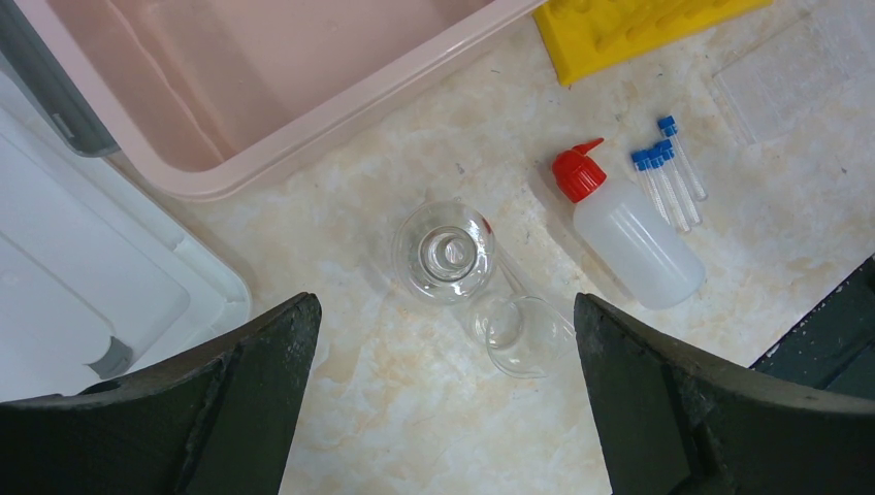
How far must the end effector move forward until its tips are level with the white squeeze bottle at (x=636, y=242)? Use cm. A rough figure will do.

15 cm.

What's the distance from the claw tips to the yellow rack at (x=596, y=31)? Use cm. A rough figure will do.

34 cm.

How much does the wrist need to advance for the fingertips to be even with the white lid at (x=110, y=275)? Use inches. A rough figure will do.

4 in.

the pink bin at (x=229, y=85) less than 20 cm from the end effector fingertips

No.

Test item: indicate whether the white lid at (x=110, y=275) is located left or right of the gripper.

Left.

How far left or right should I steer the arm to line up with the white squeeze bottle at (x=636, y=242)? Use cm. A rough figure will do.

Right: 15 cm.

